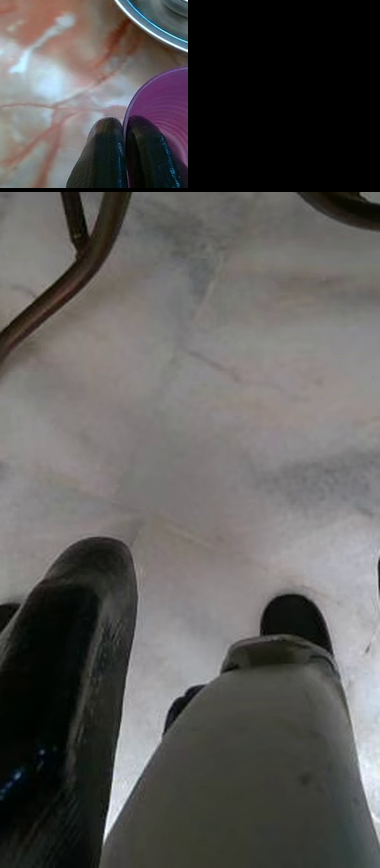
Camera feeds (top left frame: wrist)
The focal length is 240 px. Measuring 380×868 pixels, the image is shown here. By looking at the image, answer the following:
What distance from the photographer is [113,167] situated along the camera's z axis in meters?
0.060

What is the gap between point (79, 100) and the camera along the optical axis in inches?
7.01

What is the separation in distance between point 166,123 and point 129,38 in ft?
0.267

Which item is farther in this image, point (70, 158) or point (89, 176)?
point (70, 158)

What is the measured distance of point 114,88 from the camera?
0.180 metres

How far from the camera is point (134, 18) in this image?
0.163m

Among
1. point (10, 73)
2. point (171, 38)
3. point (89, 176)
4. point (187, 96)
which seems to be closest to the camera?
point (89, 176)

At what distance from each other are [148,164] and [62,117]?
11.7cm

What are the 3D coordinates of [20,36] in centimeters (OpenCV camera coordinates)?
(-6.2, -4.8, 20.2)

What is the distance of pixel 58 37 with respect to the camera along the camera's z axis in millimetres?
199

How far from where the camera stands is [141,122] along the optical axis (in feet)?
0.286

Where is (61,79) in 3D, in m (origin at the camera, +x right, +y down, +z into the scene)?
(-0.026, -0.011, 0.185)

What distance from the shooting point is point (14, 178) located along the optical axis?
160mm

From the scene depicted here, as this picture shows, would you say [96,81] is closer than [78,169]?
No

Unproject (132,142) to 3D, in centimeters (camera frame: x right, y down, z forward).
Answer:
(1.3, 1.7, 7.8)

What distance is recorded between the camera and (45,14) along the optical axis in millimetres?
208

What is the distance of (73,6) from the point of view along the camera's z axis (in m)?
0.210

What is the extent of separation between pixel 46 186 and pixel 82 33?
0.404ft

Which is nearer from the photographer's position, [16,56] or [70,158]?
[70,158]

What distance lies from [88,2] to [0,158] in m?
0.148

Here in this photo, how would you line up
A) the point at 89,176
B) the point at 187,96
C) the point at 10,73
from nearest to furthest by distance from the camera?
the point at 89,176 → the point at 187,96 → the point at 10,73

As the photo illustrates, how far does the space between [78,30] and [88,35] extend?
0.010 m
